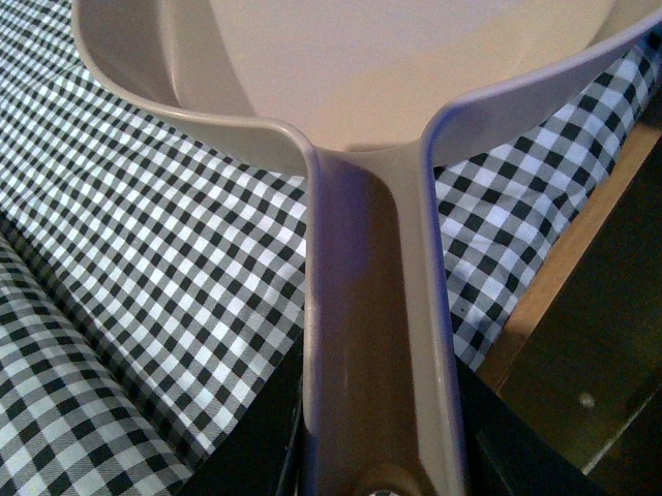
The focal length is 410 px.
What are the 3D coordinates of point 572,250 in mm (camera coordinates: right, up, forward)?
(191, 2, 323)

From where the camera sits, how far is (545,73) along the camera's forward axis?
88mm

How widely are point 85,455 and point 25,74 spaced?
52.4 centimetres

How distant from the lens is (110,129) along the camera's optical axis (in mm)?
424

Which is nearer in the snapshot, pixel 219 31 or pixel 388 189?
pixel 388 189

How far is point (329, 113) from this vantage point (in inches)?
7.01

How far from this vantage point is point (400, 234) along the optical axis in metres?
0.098

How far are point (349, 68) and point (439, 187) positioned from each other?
0.409 ft

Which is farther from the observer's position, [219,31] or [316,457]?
[219,31]

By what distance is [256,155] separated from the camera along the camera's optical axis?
118 millimetres

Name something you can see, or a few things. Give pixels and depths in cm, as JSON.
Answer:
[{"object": "dustpan handle", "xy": [372, 311], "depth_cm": 9.5}]

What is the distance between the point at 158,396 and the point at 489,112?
0.286 metres

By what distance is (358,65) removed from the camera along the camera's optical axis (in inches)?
7.14

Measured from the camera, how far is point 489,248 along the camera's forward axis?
10.18 inches

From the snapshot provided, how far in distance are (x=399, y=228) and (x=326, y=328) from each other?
31mm

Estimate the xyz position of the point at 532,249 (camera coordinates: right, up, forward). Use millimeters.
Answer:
(127, 3, 258)

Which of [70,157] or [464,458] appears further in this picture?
[70,157]

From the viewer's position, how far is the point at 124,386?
1.001 ft
